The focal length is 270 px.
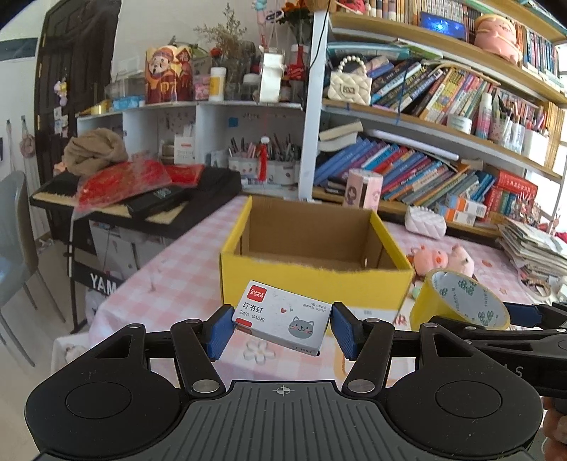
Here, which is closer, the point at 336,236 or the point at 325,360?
the point at 325,360

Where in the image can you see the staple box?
[284,321]

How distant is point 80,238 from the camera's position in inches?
55.78

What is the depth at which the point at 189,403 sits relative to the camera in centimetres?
5.3

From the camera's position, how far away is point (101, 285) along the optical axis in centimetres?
95.7

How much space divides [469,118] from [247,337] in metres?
0.87

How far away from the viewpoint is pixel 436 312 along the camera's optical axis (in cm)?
16.9

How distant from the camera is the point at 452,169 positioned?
73.1 centimetres

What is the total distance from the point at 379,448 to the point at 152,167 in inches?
37.39

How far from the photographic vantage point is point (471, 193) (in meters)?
0.72

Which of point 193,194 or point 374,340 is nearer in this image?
point 374,340

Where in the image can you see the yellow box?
(315,280)

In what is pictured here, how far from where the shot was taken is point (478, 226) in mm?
718

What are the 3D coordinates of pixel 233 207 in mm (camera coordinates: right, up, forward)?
(-145, 104, 737)

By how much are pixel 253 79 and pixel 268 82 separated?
200 millimetres

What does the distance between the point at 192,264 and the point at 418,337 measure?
1.463 ft

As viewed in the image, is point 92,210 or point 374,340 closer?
point 374,340

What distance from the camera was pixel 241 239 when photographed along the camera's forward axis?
0.41m

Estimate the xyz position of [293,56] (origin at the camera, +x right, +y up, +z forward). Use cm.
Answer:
(2.8, 61.7, 71.0)
